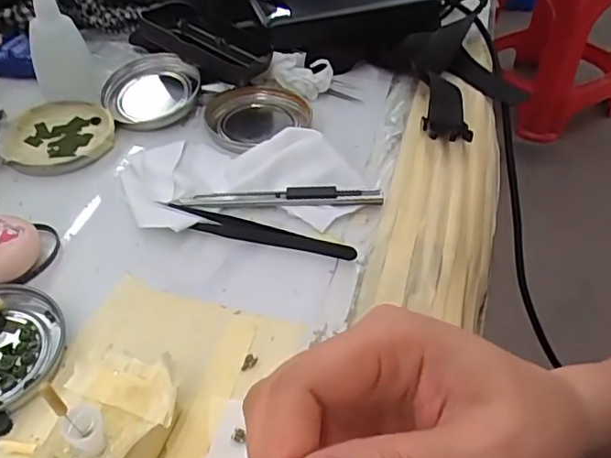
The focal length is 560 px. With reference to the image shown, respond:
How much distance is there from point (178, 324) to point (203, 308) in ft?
0.055

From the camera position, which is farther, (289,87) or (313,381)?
(289,87)

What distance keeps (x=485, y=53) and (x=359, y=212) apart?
24.9cm

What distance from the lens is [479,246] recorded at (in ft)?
1.130

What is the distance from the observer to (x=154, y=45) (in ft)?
1.501

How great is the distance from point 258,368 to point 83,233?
14.9cm

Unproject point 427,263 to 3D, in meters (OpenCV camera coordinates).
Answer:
(0.069, 0.019, 0.322)

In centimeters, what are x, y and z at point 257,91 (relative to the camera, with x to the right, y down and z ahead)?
(-3.8, -11.0, 45.3)

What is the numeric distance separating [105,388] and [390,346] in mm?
125

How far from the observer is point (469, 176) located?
37.5cm

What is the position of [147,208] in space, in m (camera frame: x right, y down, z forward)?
(-0.098, -0.013, 0.348)

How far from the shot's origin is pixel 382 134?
1.376 feet

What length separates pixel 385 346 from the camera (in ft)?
0.572

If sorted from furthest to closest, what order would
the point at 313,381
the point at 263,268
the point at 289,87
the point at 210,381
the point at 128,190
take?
the point at 289,87 → the point at 128,190 → the point at 263,268 → the point at 210,381 → the point at 313,381

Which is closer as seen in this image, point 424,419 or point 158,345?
point 424,419

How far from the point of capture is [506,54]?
83.71 inches

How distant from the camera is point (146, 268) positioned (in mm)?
318

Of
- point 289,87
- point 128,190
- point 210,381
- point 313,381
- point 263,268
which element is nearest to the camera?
point 313,381

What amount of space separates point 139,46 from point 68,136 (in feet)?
0.376

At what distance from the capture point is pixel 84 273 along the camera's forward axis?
0.320 metres

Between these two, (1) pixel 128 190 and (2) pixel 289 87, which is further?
(2) pixel 289 87

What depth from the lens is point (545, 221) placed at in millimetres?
1819

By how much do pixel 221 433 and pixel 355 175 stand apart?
18.8cm
